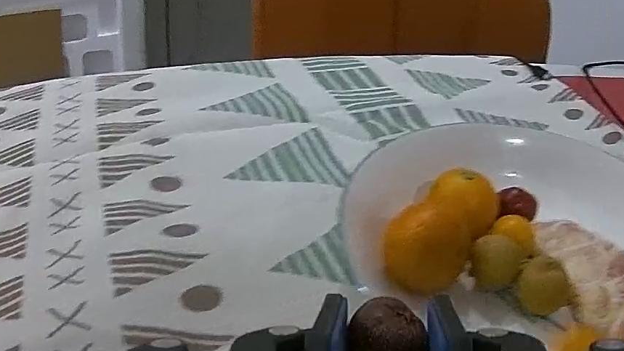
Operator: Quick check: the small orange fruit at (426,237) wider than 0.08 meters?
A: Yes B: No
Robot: B
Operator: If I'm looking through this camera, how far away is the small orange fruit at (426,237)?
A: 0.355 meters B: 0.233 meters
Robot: B
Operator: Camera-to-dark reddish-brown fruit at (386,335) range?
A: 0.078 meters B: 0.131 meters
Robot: B
